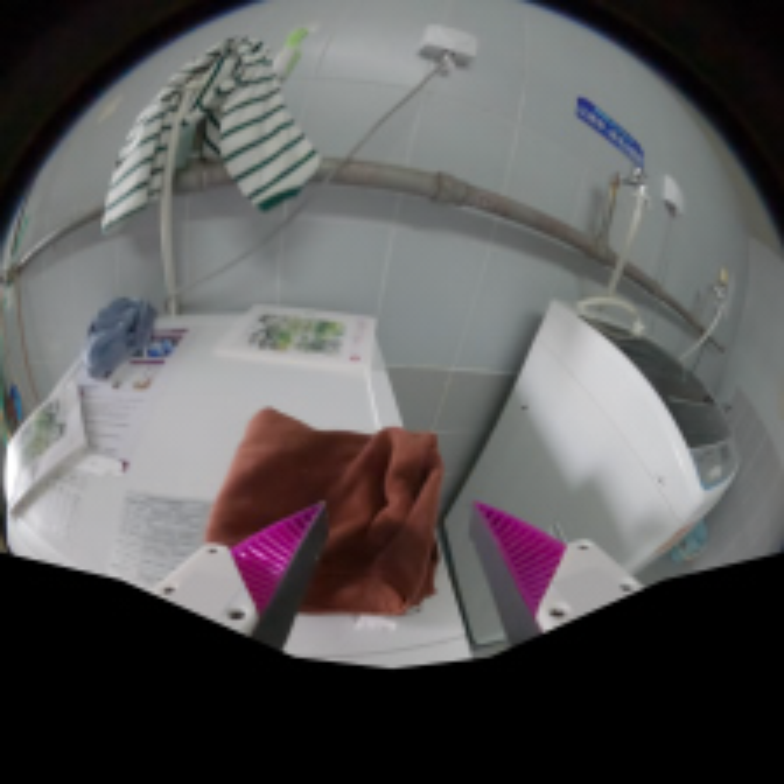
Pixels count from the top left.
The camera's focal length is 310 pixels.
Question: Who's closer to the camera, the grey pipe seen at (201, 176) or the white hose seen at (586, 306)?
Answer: The grey pipe, it seems.

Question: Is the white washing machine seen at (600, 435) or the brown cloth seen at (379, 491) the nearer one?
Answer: Should be the brown cloth.

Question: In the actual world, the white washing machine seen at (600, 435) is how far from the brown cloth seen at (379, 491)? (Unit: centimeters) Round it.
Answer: Approximately 38 centimeters.

